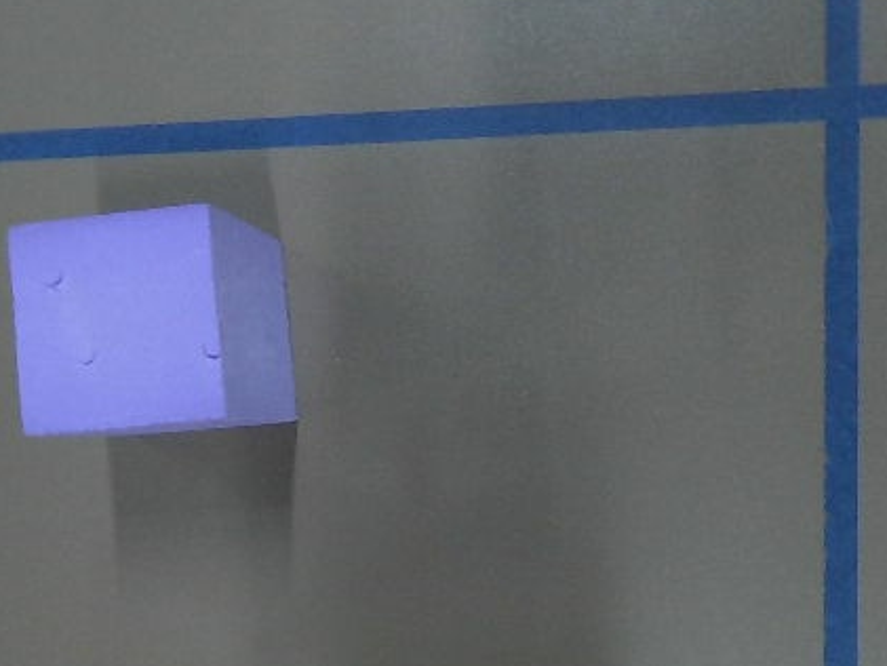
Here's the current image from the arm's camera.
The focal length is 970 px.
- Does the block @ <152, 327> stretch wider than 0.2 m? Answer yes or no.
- no
